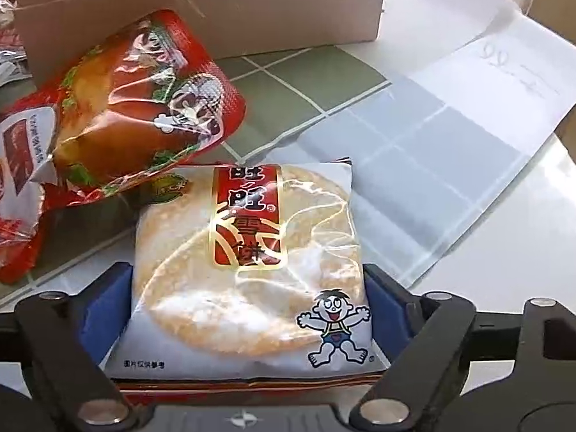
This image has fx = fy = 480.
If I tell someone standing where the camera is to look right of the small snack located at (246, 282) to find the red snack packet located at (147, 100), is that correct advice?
No
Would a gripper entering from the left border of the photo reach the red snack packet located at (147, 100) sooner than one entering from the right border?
Yes
